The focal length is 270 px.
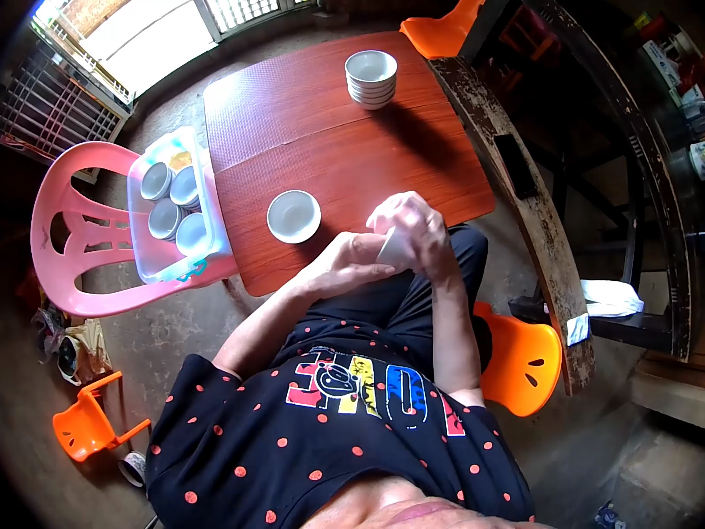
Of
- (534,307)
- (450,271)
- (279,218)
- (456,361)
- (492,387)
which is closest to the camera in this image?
(450,271)

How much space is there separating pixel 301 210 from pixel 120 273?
129.0 centimetres

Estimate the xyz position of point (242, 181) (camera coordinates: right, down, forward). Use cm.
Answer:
(-24.4, -18.0, 54.2)

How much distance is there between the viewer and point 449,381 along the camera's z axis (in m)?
0.372

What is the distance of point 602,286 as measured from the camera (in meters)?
0.555

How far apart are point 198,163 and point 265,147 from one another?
0.155m

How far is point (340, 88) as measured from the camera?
21.60 inches

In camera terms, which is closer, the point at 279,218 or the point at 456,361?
the point at 456,361

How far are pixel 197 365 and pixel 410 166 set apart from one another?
0.534 metres

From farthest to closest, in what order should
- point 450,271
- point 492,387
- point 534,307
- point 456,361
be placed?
point 534,307 > point 492,387 > point 456,361 > point 450,271

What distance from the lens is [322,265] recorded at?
32.4 cm

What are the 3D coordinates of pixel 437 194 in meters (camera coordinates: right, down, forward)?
(0.179, -0.149, 0.545)

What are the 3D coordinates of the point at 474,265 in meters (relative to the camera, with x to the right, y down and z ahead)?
(0.241, 0.002, 0.501)

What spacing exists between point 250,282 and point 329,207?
223 millimetres

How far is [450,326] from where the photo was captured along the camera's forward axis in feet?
1.171

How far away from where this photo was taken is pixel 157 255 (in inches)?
21.52

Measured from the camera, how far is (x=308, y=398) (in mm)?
246

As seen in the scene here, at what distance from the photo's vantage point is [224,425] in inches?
7.55

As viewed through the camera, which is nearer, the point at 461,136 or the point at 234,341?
the point at 234,341

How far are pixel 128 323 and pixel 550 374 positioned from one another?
180.8 centimetres

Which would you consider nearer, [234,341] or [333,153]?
[234,341]

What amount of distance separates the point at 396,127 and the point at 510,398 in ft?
2.685

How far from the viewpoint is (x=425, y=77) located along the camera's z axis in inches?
21.69
